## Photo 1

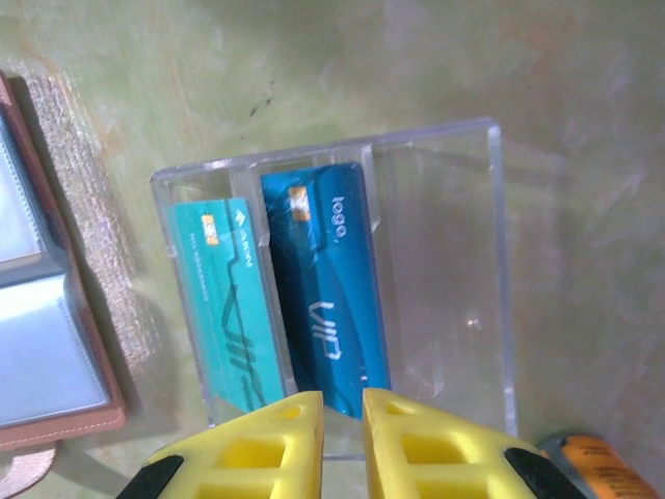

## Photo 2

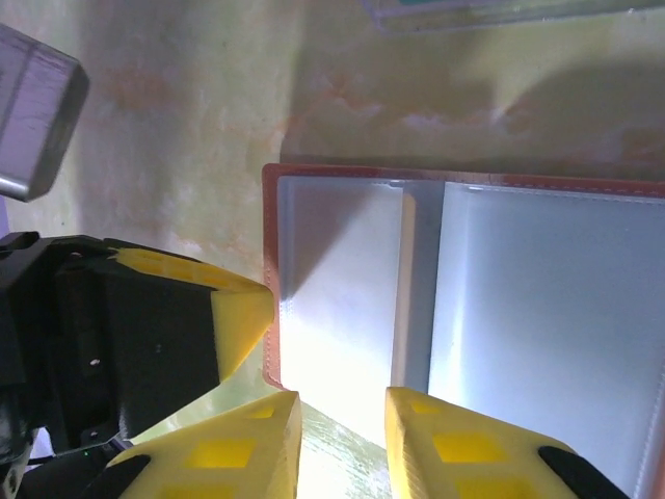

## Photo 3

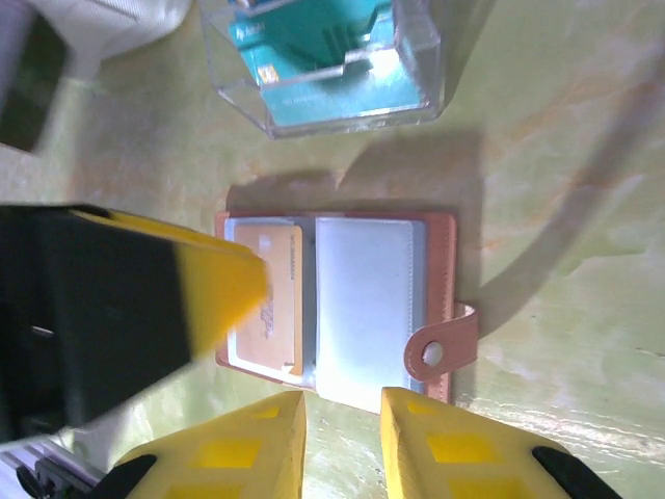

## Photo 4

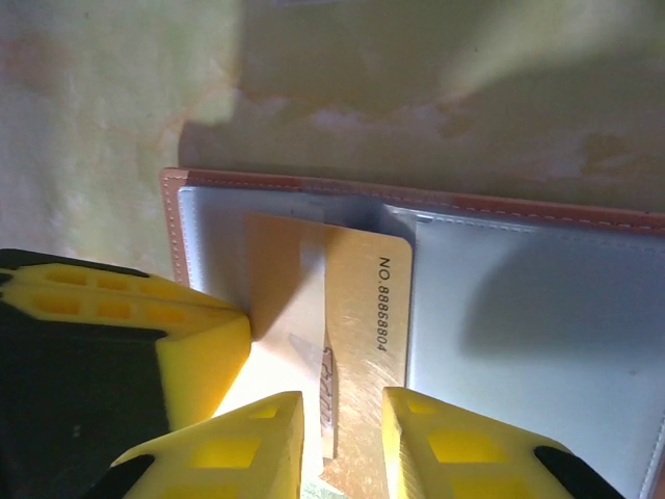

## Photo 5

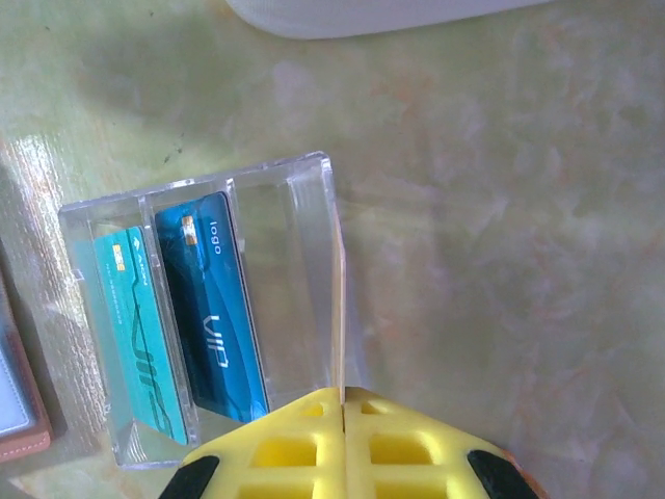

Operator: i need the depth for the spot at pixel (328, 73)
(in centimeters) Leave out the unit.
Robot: 19.0
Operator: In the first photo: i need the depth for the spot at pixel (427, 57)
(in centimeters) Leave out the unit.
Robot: 15.9
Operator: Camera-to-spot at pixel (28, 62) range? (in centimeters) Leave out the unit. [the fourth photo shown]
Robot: 17.3
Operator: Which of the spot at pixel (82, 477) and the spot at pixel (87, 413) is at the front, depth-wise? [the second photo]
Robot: spot at pixel (87, 413)
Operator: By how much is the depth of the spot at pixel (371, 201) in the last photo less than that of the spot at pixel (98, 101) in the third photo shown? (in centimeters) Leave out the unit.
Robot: 15.5
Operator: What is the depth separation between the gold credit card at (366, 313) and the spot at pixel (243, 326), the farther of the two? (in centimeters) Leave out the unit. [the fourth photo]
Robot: 2.2
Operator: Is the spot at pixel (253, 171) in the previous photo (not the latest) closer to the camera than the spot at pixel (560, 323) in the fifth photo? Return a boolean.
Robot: True
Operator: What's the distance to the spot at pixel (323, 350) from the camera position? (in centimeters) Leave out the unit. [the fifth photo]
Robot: 19.9
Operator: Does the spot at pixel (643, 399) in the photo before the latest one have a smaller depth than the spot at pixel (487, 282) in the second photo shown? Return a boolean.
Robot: True
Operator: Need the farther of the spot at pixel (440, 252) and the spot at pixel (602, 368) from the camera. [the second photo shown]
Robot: spot at pixel (440, 252)
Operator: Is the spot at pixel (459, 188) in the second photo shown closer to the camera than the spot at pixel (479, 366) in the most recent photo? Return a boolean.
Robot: True
